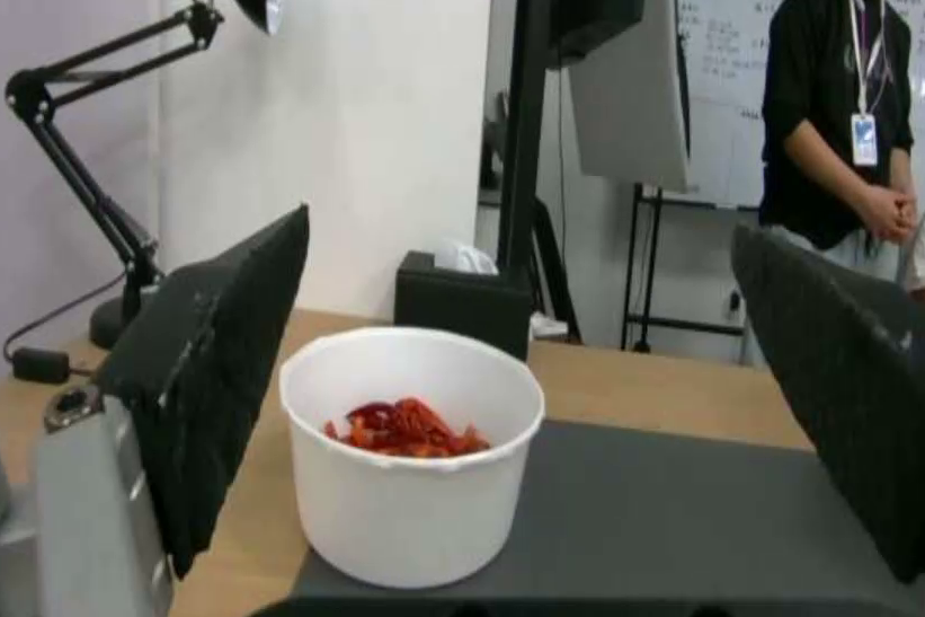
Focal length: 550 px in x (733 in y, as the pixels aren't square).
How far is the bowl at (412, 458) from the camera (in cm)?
42.5
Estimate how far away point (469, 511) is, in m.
0.403
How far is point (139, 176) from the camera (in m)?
0.891
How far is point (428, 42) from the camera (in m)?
0.878
